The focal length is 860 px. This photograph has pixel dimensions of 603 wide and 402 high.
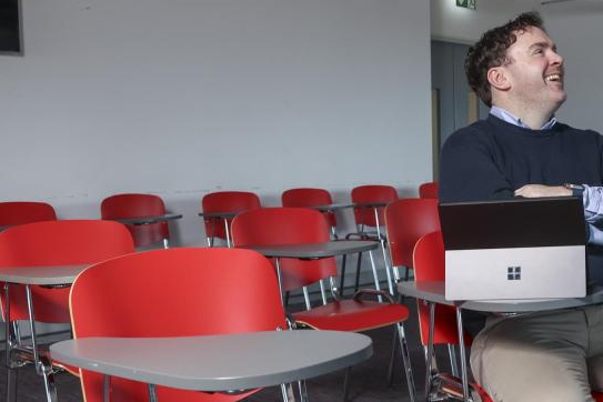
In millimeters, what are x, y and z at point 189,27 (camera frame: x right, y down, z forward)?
(-801, -1273, 6686)

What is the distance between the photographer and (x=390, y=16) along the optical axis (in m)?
8.08

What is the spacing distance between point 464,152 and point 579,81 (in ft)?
28.7

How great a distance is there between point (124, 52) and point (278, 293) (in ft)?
15.7

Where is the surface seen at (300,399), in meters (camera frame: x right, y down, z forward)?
(0.00, 0.79, 3.45)

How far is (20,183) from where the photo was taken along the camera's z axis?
5.83 metres

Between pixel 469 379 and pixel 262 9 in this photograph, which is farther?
pixel 262 9

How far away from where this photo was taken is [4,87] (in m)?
5.81

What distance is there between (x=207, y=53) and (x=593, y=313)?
17.0 ft

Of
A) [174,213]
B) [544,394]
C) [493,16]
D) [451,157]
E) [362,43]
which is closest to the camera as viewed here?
[544,394]

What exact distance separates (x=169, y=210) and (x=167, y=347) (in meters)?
5.09

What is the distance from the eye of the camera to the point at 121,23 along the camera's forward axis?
20.8 feet

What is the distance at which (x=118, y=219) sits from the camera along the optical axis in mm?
5903

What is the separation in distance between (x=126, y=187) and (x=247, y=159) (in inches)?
42.3

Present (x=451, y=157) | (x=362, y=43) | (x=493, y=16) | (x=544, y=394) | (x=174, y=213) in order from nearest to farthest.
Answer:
(x=544, y=394) → (x=451, y=157) → (x=174, y=213) → (x=362, y=43) → (x=493, y=16)

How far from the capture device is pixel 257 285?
1.87 metres

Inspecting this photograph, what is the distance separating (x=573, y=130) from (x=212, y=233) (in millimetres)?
4172

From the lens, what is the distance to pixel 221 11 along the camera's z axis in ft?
22.6

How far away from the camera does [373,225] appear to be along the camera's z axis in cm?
738

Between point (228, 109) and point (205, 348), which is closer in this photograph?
point (205, 348)

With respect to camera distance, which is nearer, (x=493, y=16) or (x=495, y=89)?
(x=495, y=89)

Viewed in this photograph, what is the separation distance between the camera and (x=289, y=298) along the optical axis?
622 cm

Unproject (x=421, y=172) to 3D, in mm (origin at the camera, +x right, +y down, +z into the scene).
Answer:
(1170, -276, 8372)
